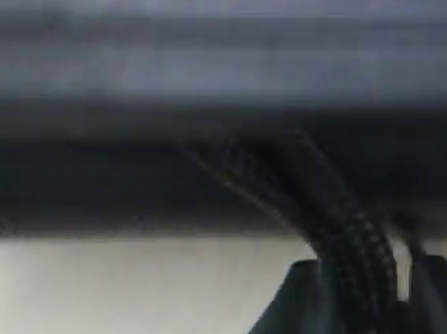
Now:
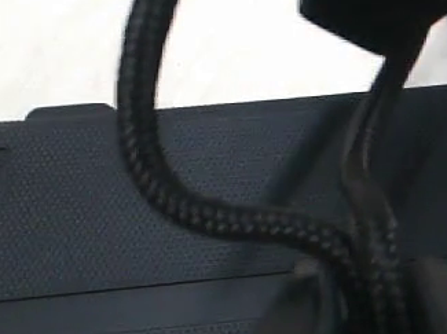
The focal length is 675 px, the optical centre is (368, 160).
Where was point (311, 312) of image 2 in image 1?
on the gripper
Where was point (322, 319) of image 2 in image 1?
on the gripper
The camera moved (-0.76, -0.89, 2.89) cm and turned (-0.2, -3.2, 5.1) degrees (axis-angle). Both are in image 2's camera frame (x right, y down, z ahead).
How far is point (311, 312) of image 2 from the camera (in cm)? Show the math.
Match in image 1: it moves with the camera, so can't triangulate
Depth by eye: about 9.5 cm
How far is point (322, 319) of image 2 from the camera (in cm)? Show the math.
Match in image 1: it moves with the camera, so can't triangulate
Depth by eye: about 9.4 cm
